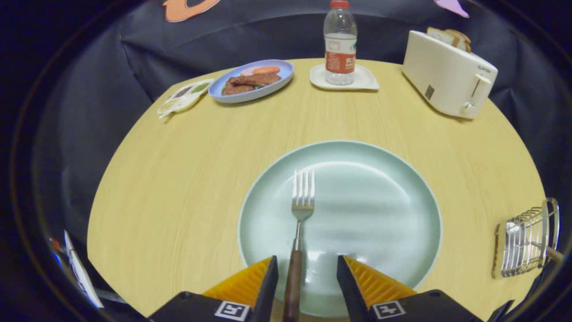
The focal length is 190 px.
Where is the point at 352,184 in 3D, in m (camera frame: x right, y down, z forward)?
(0.075, 0.029, 0.199)

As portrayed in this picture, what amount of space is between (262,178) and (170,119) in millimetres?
380

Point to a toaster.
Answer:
[447, 75]

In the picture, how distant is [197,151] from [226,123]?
0.262 feet

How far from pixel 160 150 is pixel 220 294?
35.7 cm

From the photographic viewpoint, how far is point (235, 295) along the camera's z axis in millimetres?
75

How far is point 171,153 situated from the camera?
0.307 m

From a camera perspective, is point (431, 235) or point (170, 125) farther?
point (170, 125)

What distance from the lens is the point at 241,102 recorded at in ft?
1.209

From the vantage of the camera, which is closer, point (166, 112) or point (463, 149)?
point (463, 149)

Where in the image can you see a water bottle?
(340, 43)

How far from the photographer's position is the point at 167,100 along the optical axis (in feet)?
1.484

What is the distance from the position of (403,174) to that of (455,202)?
9.4cm

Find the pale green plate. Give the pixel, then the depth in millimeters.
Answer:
(373,210), 174 millimeters

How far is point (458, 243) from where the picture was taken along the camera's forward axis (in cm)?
12.0

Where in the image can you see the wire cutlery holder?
[525,239]

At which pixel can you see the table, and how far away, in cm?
[166,199], 23.8 cm

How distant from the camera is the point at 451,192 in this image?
0.548 ft

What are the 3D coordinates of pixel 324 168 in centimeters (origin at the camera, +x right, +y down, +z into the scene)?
(4.6, 1.0, 21.6)

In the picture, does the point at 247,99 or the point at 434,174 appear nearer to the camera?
the point at 434,174

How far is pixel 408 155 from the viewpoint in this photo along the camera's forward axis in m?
0.219

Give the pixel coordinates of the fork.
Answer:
(297, 245)

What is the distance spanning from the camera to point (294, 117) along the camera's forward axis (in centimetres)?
30.5
